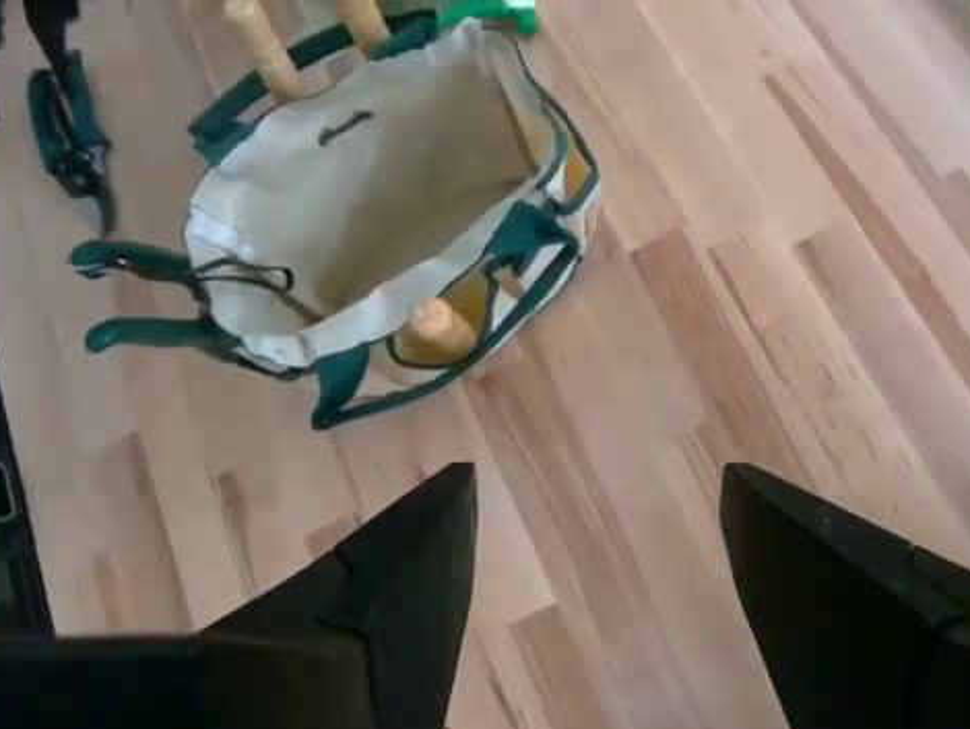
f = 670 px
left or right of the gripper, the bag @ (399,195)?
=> Confirmed: left.
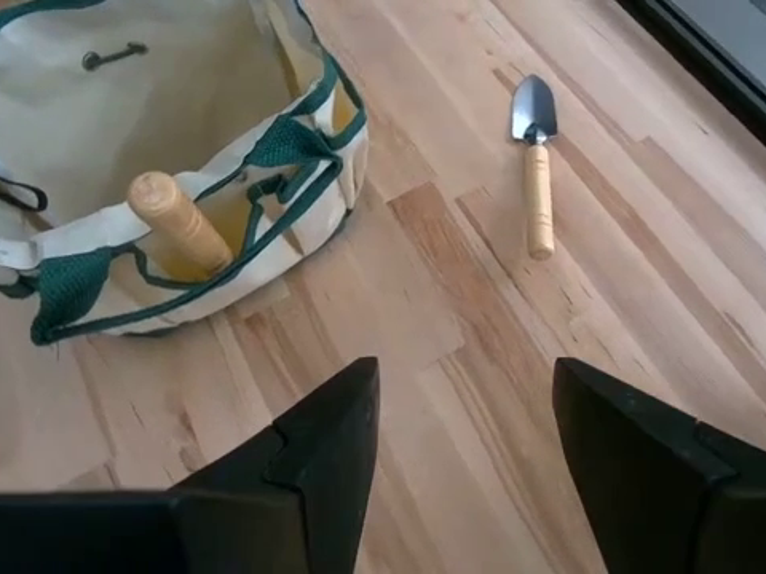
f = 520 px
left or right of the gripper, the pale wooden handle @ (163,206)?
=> Confirmed: left.
